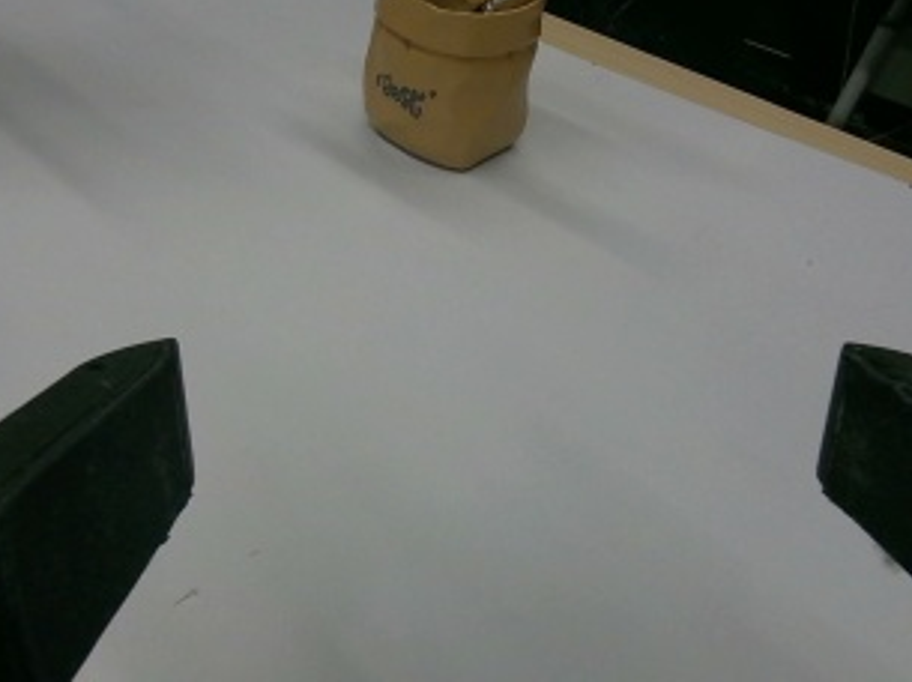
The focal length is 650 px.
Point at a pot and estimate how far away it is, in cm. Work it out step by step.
Position in the image: (453, 70)
Endpoints: (370, 49), (526, 75)
Size in pixels = √((526 - 370)² + (75 - 49)²) = 158 px
Actual size ≈ 7.5 cm
Depth = focal length · actual size / size in pixels = 650 · 7.5 / 158 = 30.9 cm
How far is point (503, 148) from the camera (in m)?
0.33
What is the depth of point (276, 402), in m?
0.21
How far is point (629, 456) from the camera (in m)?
0.21
